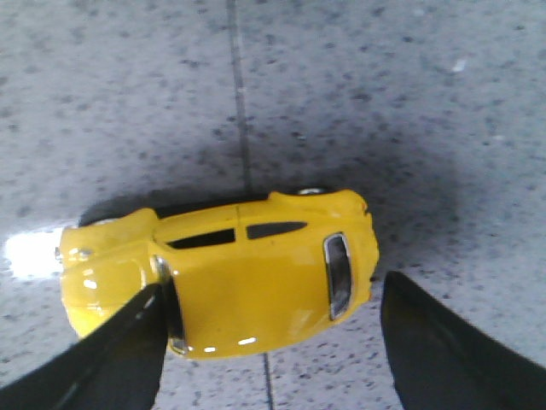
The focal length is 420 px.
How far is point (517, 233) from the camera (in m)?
0.165
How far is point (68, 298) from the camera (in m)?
0.118
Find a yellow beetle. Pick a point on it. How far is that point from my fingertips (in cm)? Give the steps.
Where the fingertips would meet: at (281, 310), depth ≈ 11.7 cm
Yellow beetle: at (268, 272), depth ≈ 11.2 cm
Ahead = object depth - fingertip depth = 11.2 - 11.7 = -0.5 cm
Right of the fingertips ≈ -0.4 cm
Down from the fingertips ≈ -1.1 cm
Total distance = √(ahead² + right² + down²) = √((-0.5)² + (-0.4)² + (-1.1)²) = 1.3 cm
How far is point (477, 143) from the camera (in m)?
0.156
